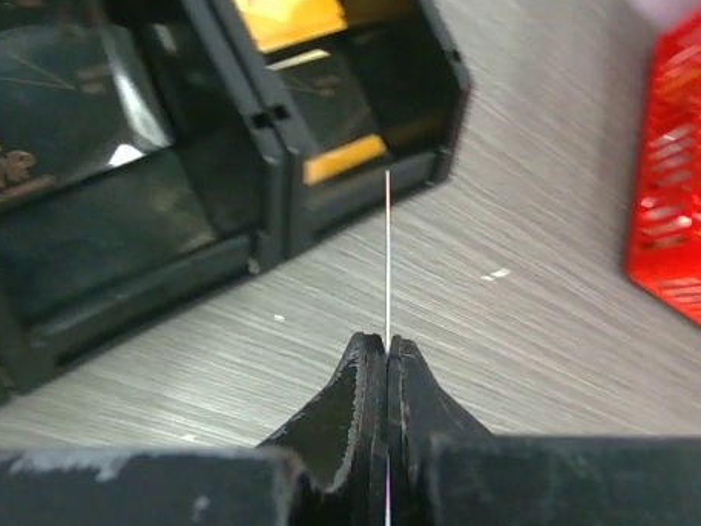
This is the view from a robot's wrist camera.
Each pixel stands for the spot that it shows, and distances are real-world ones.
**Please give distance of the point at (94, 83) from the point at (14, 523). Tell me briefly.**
~269 millimetres

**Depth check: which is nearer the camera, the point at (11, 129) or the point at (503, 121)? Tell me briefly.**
the point at (11, 129)

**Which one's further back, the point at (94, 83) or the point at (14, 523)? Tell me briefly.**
The point at (94, 83) is deeper.

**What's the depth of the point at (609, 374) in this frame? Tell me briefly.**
Approximately 432 millimetres.

